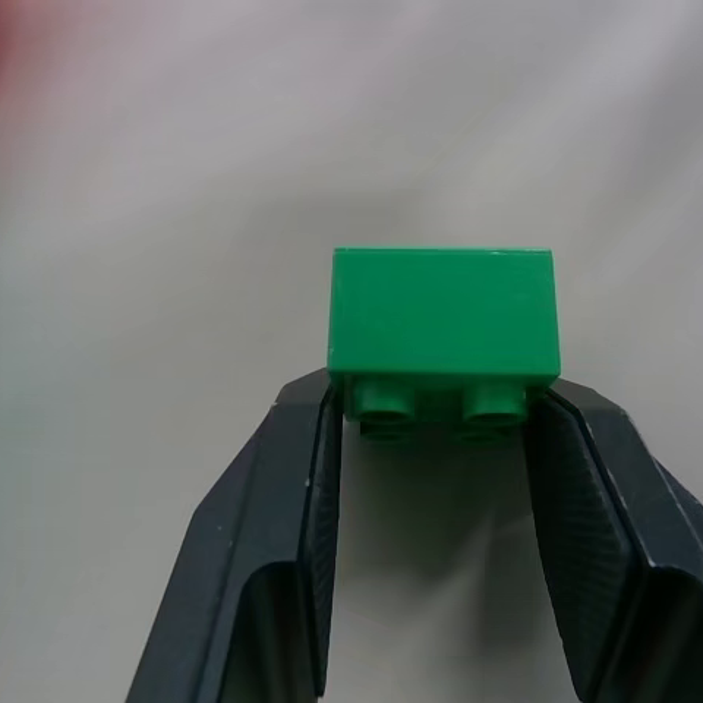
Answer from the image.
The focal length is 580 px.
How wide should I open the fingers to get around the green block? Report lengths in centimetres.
3.3 centimeters

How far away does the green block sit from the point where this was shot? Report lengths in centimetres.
8.4 centimeters

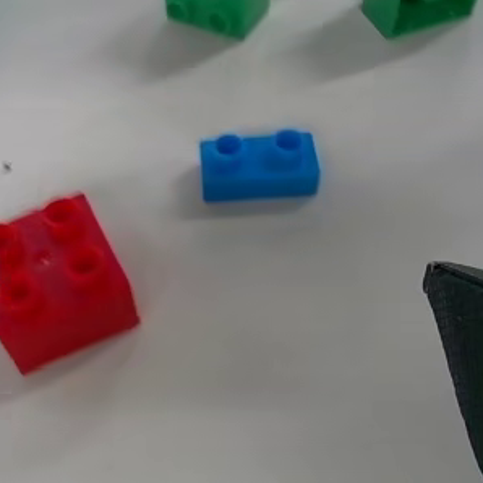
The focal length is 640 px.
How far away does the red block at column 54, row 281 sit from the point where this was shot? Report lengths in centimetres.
14.7 centimeters

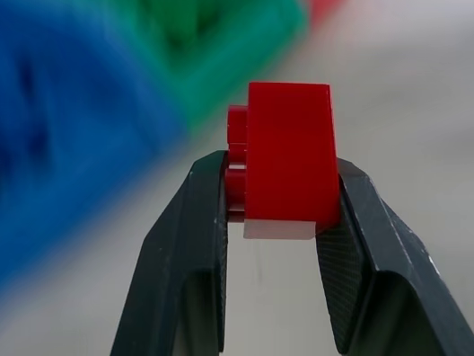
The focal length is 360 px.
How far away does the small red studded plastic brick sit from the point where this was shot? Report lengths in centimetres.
7.6 centimeters

